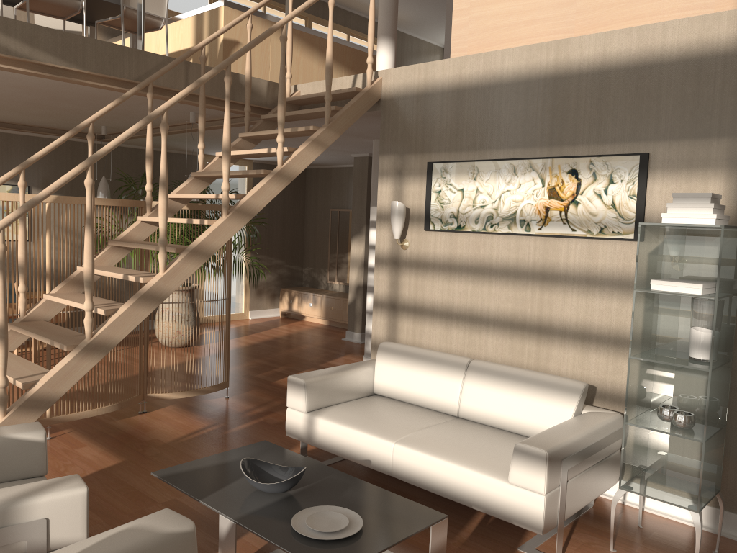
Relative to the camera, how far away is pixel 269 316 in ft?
32.8

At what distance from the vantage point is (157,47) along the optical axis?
700 centimetres

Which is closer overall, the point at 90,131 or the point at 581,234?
the point at 581,234

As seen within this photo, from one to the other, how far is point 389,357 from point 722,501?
205cm

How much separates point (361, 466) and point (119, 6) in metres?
4.52

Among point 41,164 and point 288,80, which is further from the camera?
point 41,164

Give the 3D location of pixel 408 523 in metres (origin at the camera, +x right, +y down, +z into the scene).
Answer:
(0.17, 1.03, 2.68)

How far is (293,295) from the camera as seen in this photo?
983 cm

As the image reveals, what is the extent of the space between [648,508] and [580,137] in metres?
2.16

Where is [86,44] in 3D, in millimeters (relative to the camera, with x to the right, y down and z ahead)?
(-1874, -1544, 4246)

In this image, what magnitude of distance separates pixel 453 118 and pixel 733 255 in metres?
2.10

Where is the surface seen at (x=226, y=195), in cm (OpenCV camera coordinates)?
(-87, -50, 391)

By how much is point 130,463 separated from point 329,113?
265 centimetres

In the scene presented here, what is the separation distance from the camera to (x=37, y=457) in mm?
2795

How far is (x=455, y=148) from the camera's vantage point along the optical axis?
4.41 metres

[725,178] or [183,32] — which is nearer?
[725,178]

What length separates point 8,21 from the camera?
3.89 m

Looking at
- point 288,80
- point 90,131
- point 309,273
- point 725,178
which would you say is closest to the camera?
point 725,178

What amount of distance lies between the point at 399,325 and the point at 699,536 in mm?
2456

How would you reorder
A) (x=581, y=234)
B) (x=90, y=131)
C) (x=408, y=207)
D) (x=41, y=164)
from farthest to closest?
1. (x=41, y=164)
2. (x=408, y=207)
3. (x=90, y=131)
4. (x=581, y=234)

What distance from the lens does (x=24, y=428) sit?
2.83 metres

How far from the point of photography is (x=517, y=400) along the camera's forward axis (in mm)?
3607

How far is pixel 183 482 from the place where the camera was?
9.81 feet
